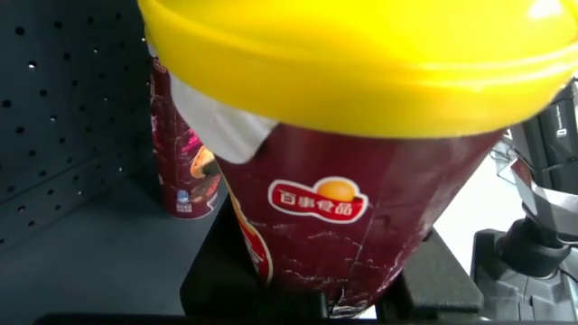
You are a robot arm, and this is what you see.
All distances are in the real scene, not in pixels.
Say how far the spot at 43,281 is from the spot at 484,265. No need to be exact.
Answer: 646 mm
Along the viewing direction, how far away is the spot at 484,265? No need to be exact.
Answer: 544 mm
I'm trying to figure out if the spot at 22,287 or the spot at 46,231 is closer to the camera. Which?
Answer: the spot at 22,287
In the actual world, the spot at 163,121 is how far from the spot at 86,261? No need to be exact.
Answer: 160 mm
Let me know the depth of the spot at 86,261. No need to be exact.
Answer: 285 mm
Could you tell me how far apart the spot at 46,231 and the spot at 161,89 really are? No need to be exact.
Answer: 200 mm
